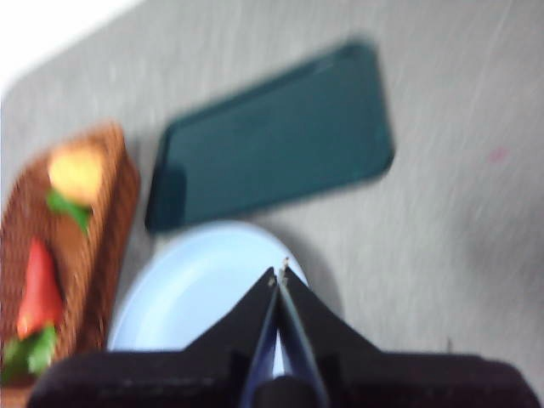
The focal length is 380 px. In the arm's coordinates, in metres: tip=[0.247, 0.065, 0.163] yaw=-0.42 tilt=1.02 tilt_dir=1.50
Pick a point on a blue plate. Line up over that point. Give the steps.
Blue plate: pixel (196, 290)
Spot straight below the gripper: (399, 367)
Error right in the image ≈ -0.169 m
Error up in the image ≈ 0.076 m
Image right, in the arm's axes = (cos(yaw), sin(yaw)) = (cos(-0.42), sin(-0.42)) = (0.913, -0.408)
Image up, in the arm's axes = (-sin(yaw), cos(yaw)) = (0.408, 0.913)
Move = error right × image right + error up × image up = -0.169 × (0.913, -0.408) + 0.076 × (0.408, 0.913) = (-0.123, 0.138) m
New position = tip + move = (0.247, 0.065) + (-0.123, 0.138) = (0.124, 0.203) m
Length of the move = √((-0.123)² + 0.138²) = 0.185 m
Already lined up (within 0.02 m)? 0.185 ≥ 0.02, so no
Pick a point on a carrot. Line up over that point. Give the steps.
Carrot: pixel (42, 285)
Spot straight below the gripper: (399, 367)
Error right in the image ≈ -0.372 m
Error up in the image ≈ 0.109 m
Image right, in the arm's axes = (cos(yaw), sin(yaw)) = (cos(-0.42), sin(-0.42)) = (0.913, -0.408)
Image up, in the arm's axes = (-sin(yaw), cos(yaw)) = (0.408, 0.913)
Move = error right × image right + error up × image up = -0.372 × (0.913, -0.408) + 0.109 × (0.408, 0.913) = (-0.295, 0.251) m
New position = tip + move = (0.247, 0.065) + (-0.295, 0.251) = (-0.048, 0.316) m
Length of the move = √((-0.295)² + 0.251²) = 0.387 m
Already lined up (within 0.02 m)? 0.387 ≥ 0.02, so no
